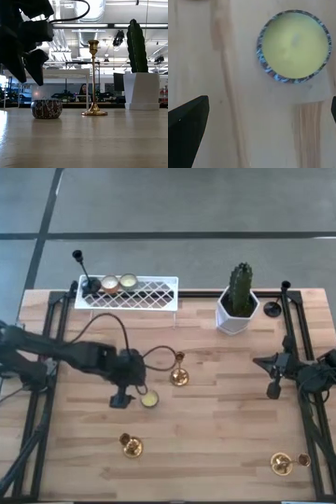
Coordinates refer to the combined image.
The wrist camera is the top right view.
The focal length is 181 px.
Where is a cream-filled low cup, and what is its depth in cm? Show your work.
Pixel: (293, 46)
Edge pixels: (269, 75), (318, 18)
Apparent span = √((318 − 269)² + (75 − 18)²) = 75 px
Real span ≈ 6.4 cm
Depth = focal length × real span ÷ apparent span = 181 × 6.4 ÷ 75 = 15.4 cm
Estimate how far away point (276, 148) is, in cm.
18.0
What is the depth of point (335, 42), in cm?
18.4
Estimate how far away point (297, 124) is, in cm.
18.1
